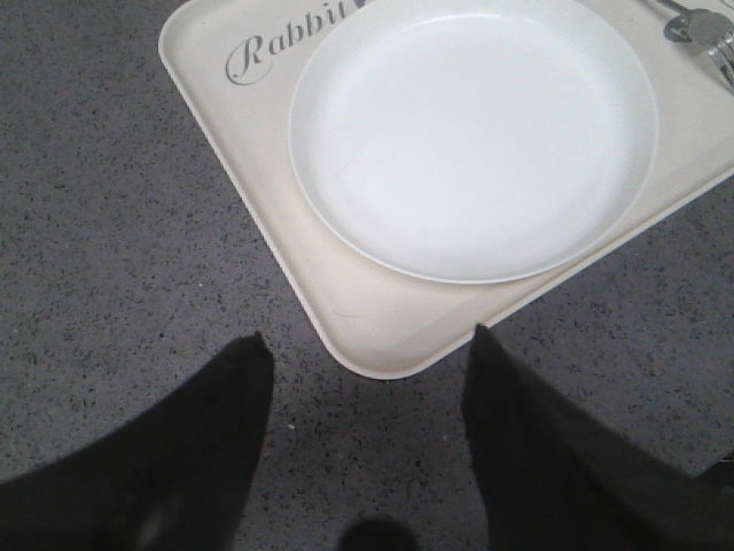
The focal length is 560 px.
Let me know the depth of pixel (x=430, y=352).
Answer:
About 26.2 centimetres.
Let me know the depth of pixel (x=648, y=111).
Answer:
About 28.6 centimetres.
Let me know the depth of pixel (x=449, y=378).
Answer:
About 25.8 centimetres.
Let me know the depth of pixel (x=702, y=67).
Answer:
About 30.7 centimetres.
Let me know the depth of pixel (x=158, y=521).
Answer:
About 7.2 centimetres.
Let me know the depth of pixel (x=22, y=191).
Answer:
About 32.6 centimetres.
